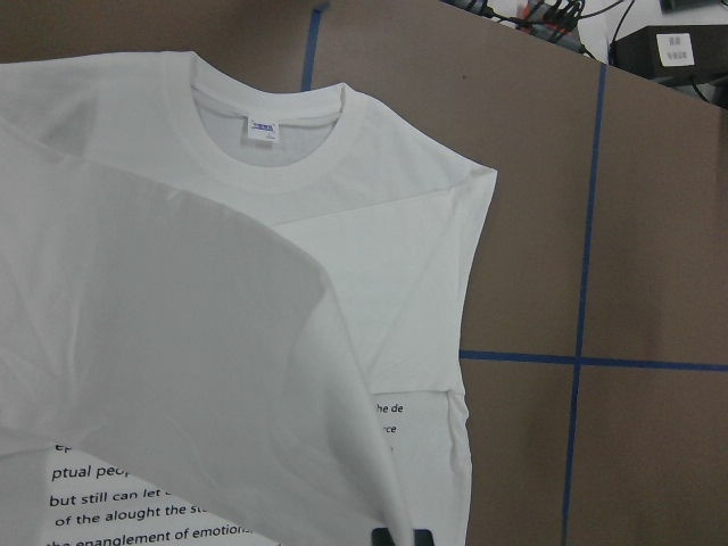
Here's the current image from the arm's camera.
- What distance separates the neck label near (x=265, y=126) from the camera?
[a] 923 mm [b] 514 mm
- [b]
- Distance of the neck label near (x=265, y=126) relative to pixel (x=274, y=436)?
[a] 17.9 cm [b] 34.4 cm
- [b]
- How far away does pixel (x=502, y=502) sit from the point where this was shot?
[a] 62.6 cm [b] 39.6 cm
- [a]
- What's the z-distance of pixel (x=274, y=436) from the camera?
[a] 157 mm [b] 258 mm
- [b]
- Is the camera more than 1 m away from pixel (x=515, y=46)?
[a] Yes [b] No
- [b]
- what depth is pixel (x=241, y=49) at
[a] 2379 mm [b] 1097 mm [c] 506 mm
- [c]
